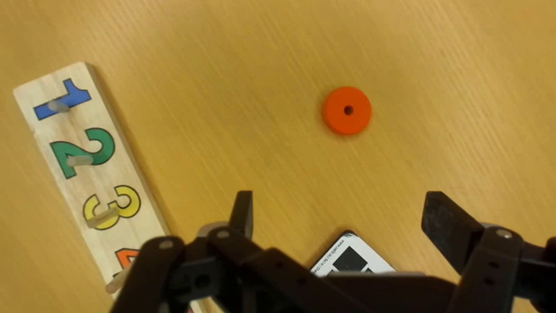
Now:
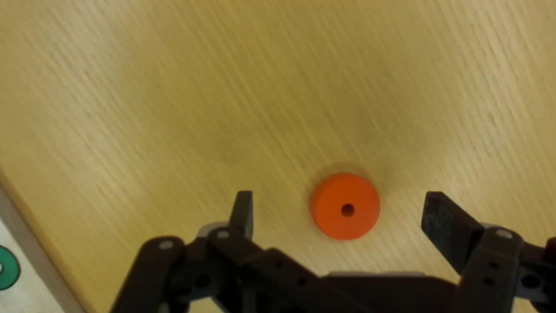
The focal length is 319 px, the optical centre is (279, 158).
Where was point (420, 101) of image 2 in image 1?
[394, 39]
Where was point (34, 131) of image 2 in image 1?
[133, 53]
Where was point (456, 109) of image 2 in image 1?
[419, 45]
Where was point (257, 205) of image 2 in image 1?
[284, 111]
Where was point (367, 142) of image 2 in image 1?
[360, 67]
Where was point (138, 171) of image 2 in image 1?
[201, 84]
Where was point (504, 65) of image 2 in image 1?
[447, 17]
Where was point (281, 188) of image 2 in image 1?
[301, 98]
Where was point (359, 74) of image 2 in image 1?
[353, 21]
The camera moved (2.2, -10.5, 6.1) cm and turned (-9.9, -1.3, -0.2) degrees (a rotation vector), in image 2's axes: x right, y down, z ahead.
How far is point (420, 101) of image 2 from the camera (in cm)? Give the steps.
Match in image 1: (394, 39)
Lens distortion: small
With the camera's turn undone = (394, 39) rotated by (9.9, 1.3, 0.2) degrees = (413, -30)
Parallax in y = -30 - 101 = -131 px
Pixels from centre = -30 - 158 = -188 px
Depth = (focal length * move down - pixels from centre * move ahead) / parallax = (319 * (-10.5) - (-188) * 6.1) / (-131) = (-3349.5 - (-1146.8)) / (-131) = -2202.7 / (-131) = 16.8 cm
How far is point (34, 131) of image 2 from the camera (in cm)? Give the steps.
Match in image 1: (133, 53)
Lens distortion: small
With the camera's turn undone = (133, 53) rotated by (9.9, 1.3, 0.2) degrees = (131, -11)
Parallax in y = -11 - 131 = -142 px
Pixels from centre = -11 - 158 = -169 px
Depth = (focal length * move down - pixels from centre * move ahead) / parallax = (319 * (-10.5) - (-169) * 6.1) / (-142) = (-3349.5 - (-1030.9)) / (-142) = -2318.6 / (-142) = 16.3 cm
